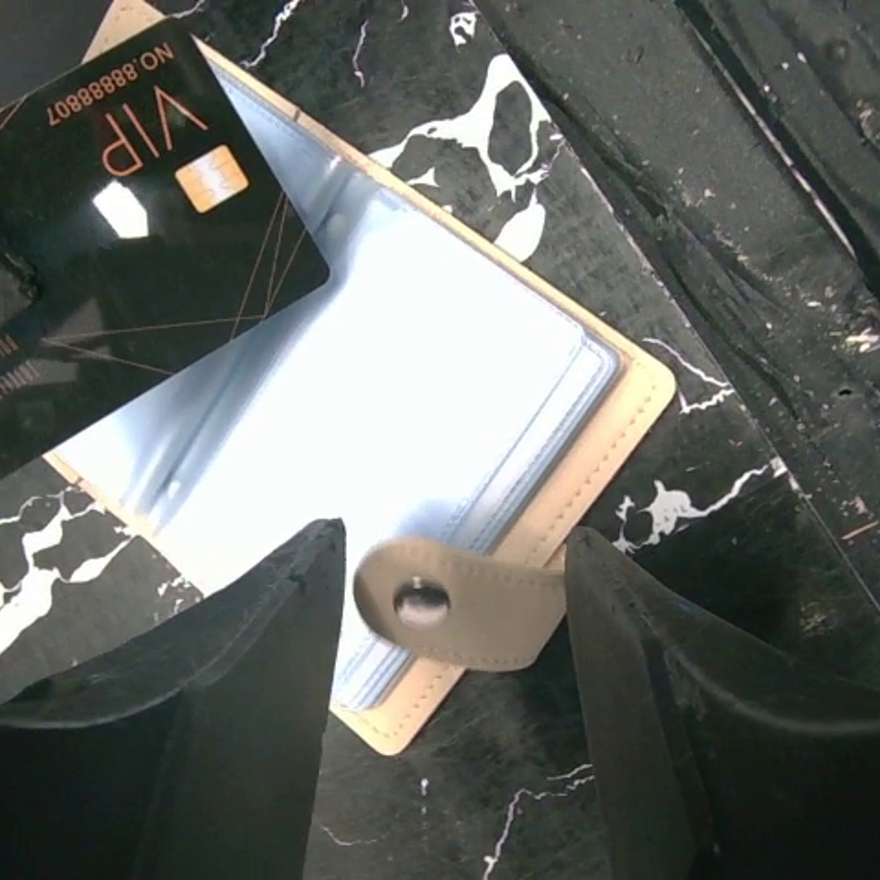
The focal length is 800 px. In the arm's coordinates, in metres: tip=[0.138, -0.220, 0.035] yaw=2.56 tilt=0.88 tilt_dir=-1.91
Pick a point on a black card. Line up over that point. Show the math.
Black card: at (68, 239)
Spot straight below the gripper: (452, 540)
Gap right in the image ≈ -0.064 m
Gap up in the image ≈ 0.055 m
Image right, in the arm's axes = (cos(yaw), sin(yaw)) = (cos(2.56), sin(2.56)) = (-0.836, 0.549)
Image up, in the arm's axes = (-sin(yaw), cos(yaw)) = (-0.549, -0.836)
Move = gap right × image right + gap up × image up = -0.064 × (-0.836, 0.549) + 0.055 × (-0.549, -0.836) = (0.023, -0.081) m
Target = tip + move = (0.138, -0.220) + (0.023, -0.081) = (0.161, -0.301) m
Distance to move = √(0.023² + (-0.081)²) = 0.084 m
Already lined up (within 0.02 m)? 0.084 ≥ 0.02, so no
